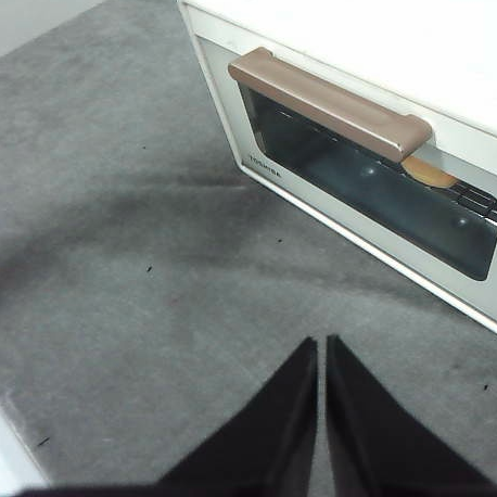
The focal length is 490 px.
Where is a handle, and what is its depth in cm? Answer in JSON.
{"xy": [391, 134], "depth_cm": 24.9}
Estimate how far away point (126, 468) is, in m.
0.356
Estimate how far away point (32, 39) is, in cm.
75.2
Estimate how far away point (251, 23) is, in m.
0.312
